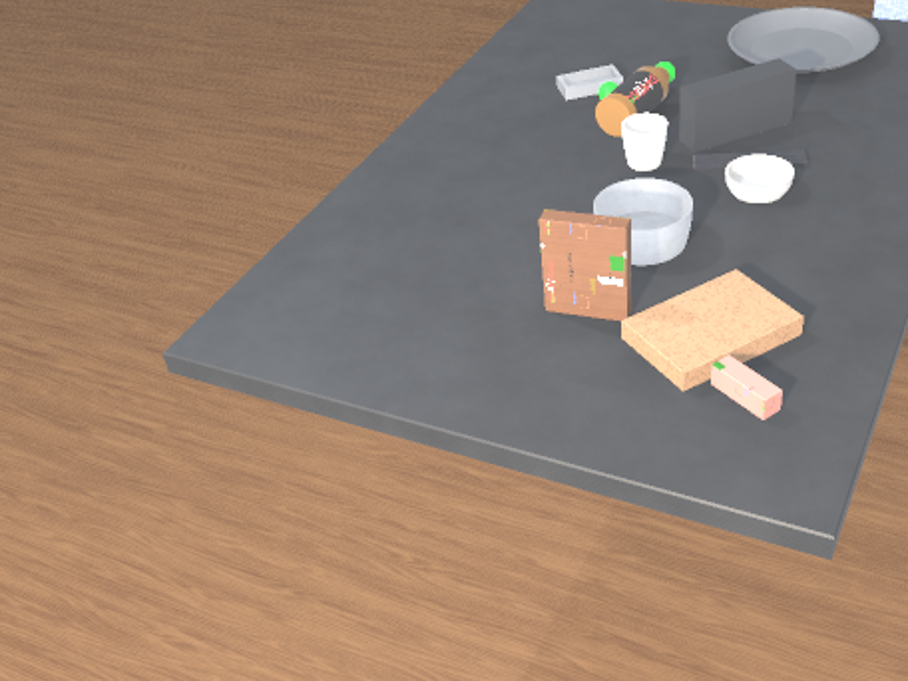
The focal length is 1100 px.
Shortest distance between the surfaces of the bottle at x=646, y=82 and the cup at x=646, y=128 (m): 0.034
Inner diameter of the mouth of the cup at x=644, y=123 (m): 0.048
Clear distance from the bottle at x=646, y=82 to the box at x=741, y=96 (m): 0.056
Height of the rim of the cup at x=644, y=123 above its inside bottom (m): 0.051
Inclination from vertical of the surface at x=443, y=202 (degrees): 90
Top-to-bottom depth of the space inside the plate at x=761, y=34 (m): 0.018
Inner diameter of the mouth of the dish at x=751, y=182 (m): 0.072
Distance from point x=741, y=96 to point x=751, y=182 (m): 0.127
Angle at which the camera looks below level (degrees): 38
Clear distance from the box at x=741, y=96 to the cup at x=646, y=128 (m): 0.035
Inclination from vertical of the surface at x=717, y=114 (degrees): 0
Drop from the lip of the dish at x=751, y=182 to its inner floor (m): 0.019
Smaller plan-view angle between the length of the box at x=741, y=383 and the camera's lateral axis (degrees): 56
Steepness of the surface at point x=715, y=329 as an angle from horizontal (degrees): 0
